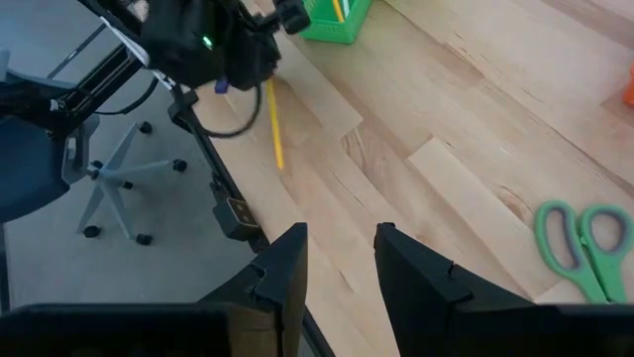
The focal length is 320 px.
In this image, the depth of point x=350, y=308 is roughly thirty-six centimetres.
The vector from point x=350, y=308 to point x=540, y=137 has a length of twenty-eight centimetres.
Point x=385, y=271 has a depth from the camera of nine centimetres.
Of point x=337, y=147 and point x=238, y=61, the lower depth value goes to point x=238, y=61.
